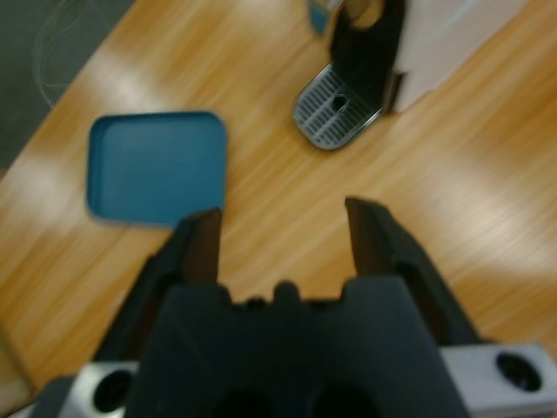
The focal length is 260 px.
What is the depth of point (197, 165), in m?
0.369
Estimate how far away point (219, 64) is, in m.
0.361
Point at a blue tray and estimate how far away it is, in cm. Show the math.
Position in the image: (157, 165)
Edge pixels: (157, 114), (157, 224)
Apparent size = 224 - 114 = 110 px
Actual size ≈ 16.3 cm
Depth = focal length * actual size / apparent size = 260 * 16.3 / 110 = 38.5 cm
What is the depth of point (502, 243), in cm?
27.7
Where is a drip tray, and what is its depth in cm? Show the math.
Position in the image: (332, 113)
Edge pixels: (307, 86), (355, 135)
Apparent size = sqrt((355 - 307)^2 + (135 - 86)^2) = 69 px
Actual size ≈ 8.3 cm
Depth = focal length * actual size / apparent size = 260 * 8.3 / 69 = 31.3 cm
